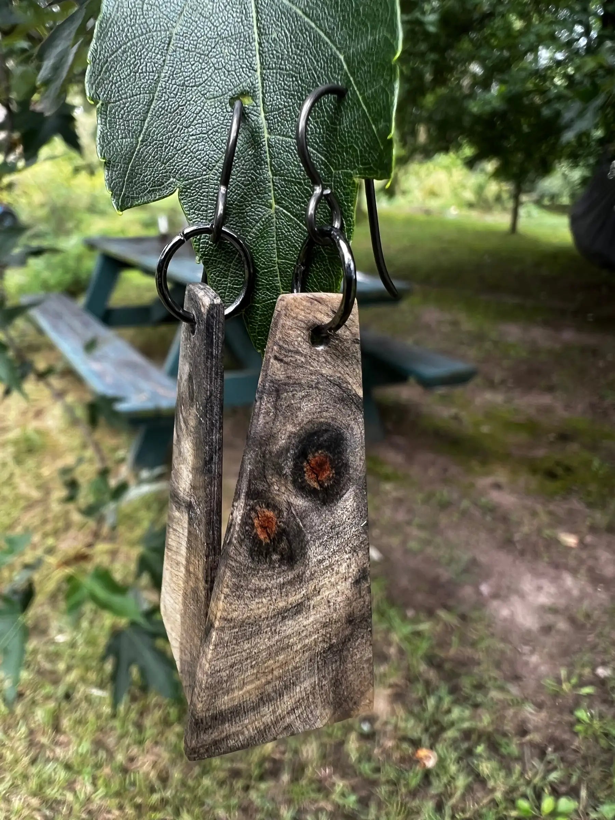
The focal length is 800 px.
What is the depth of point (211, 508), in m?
0.085
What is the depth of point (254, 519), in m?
0.080
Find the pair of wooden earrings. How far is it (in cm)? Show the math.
Location: (279, 520)
Opposite edges: (265, 741), (304, 107)
Span in the image = √((304 − 265)² + (741 − 107)²) = 635 px
Actual span ≈ 6.6 cm
Distance = focal length × actual span / span in the image = 800 × 6.6 / 635 = 8.3 cm
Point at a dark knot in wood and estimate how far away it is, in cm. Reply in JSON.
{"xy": [273, 535], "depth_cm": 8.2}
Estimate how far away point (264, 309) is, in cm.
8.1
